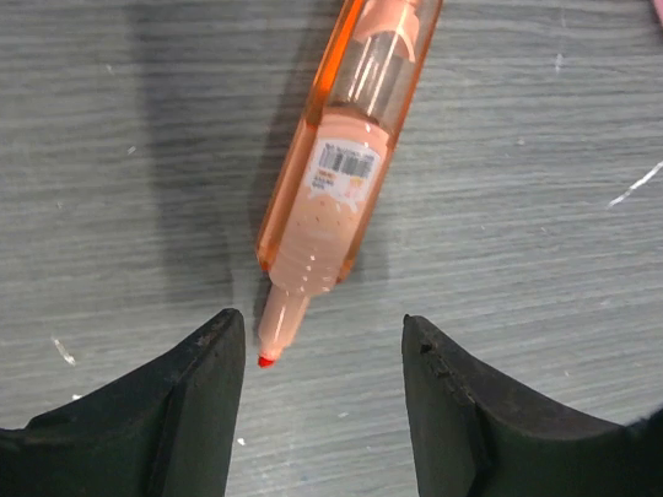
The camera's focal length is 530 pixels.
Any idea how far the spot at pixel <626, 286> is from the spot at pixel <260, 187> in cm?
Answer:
14.2 cm
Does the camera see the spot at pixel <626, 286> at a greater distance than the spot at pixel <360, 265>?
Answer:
yes
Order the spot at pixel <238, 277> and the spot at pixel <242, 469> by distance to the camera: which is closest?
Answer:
the spot at pixel <238, 277>
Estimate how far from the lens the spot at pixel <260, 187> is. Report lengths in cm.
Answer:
14.2 cm
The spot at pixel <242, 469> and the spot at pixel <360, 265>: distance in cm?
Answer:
8.9 cm
